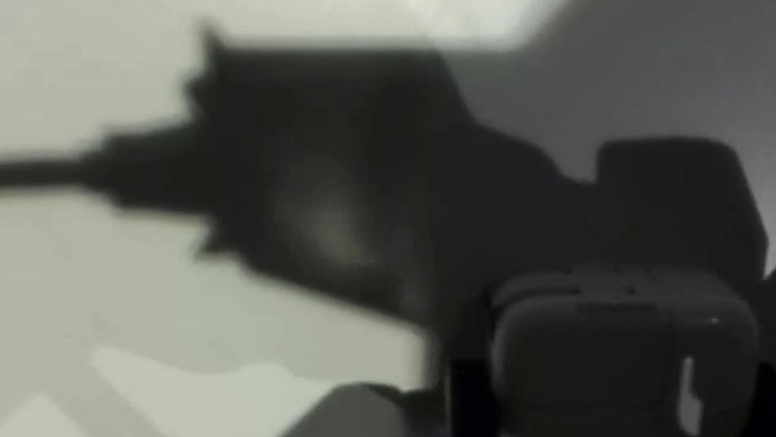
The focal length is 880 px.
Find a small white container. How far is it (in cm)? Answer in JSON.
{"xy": [592, 376], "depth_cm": 14.7}
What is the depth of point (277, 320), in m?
0.174
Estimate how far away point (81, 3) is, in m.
0.154
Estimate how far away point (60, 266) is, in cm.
16.9
